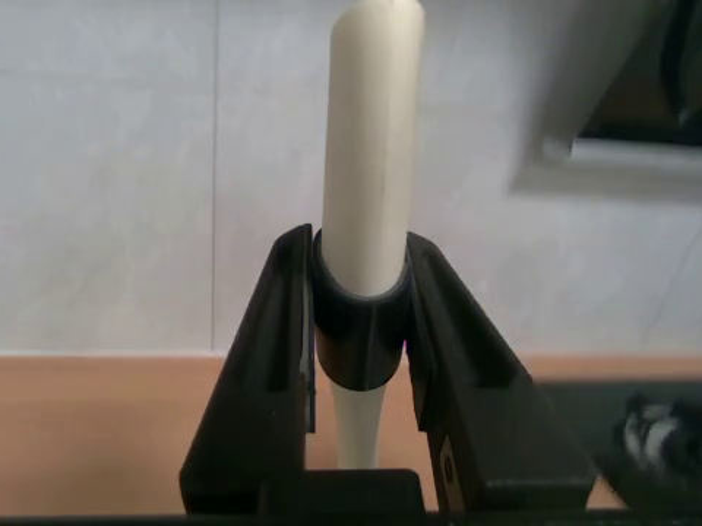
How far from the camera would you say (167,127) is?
597 mm

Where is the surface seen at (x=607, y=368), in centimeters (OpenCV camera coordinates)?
(44.6, 18.5, 85.1)

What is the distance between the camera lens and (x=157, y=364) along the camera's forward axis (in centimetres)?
68.2

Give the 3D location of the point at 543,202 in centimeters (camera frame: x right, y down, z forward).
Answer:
(29.7, -9.4, 75.7)

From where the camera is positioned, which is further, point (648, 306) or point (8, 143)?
point (648, 306)

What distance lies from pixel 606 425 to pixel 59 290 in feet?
2.77

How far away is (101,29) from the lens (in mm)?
529

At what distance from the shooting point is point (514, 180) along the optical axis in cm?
72.5

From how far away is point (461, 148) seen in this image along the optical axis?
68.7cm

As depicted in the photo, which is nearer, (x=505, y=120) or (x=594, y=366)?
(x=505, y=120)

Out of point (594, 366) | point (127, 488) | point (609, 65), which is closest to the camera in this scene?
point (127, 488)

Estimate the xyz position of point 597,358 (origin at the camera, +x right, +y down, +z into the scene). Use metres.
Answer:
(0.452, 0.176, 0.897)

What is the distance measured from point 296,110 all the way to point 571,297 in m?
0.58

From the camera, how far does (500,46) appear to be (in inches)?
24.28

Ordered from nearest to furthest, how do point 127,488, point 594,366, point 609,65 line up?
point 127,488, point 609,65, point 594,366

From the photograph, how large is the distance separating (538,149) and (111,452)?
0.69m

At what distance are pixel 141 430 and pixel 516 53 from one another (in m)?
0.67

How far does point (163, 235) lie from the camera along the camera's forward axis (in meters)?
0.66

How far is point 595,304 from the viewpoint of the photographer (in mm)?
881

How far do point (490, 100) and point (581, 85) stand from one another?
121mm

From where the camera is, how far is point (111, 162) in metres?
0.60

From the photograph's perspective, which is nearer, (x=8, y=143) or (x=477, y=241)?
(x=8, y=143)

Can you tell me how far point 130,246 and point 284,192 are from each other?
0.755 feet
